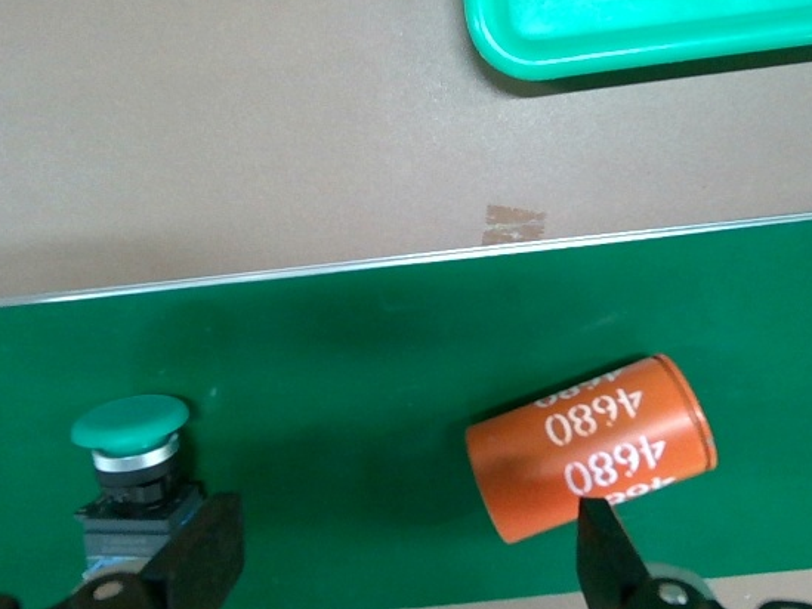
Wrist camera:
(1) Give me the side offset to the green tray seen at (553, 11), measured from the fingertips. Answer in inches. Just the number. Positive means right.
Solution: 2.3
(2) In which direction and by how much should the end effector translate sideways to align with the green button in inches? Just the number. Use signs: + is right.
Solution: -4.3
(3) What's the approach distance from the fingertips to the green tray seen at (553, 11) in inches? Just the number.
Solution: 4.9
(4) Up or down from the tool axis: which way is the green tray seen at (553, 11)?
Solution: up
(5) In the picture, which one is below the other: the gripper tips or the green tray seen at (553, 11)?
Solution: the gripper tips
